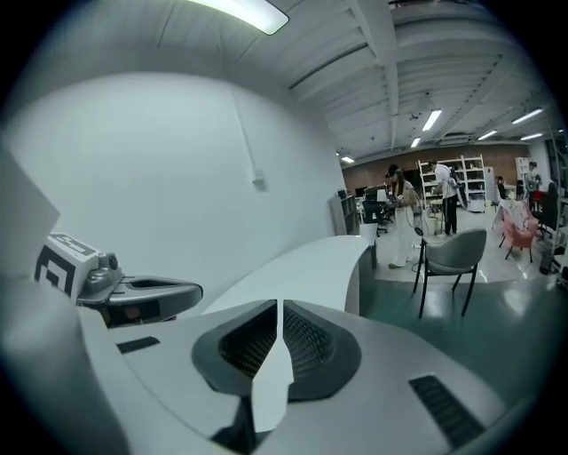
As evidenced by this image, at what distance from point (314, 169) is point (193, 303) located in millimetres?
1617

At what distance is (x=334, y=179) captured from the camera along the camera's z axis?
184.1cm

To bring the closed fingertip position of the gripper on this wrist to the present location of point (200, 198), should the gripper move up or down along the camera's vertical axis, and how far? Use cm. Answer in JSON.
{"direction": "up", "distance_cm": 23.6}

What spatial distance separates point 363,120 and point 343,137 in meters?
0.906

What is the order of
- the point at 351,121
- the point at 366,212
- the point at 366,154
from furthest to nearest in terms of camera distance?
1. the point at 366,154
2. the point at 366,212
3. the point at 351,121

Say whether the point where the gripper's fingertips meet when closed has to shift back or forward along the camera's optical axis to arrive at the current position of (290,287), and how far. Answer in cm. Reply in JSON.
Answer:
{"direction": "forward", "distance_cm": 46.1}

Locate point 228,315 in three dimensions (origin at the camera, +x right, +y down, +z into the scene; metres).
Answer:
(-0.033, 0.051, 0.075)

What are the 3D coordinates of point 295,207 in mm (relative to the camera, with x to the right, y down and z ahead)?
(135, -235, 1145)

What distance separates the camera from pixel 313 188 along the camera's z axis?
1.377 meters

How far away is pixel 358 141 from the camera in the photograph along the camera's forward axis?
330.1cm

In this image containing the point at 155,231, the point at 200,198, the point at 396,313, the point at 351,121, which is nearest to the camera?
the point at 155,231

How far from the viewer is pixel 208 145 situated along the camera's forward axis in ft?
2.051

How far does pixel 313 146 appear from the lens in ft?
4.844

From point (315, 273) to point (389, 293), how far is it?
1.175 meters

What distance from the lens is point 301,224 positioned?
3.891 ft

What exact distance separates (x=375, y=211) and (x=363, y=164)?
242.6cm

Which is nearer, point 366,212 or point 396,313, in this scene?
point 396,313

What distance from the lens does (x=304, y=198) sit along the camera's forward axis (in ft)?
4.088

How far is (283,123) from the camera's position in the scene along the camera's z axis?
109.1 centimetres

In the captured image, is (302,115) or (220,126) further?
(302,115)

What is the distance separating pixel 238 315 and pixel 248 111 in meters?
1.262

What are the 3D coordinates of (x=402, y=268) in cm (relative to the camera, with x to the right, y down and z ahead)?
(189.3, 52.9, 163.3)

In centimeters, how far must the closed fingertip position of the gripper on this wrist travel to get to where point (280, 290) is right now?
49.9

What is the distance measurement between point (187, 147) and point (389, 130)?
15.244ft

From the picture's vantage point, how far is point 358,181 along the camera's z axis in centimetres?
451.4

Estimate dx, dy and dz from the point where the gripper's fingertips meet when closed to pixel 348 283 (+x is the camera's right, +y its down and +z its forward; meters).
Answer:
(0.274, 0.140, 0.373)

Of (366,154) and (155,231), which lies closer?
(155,231)
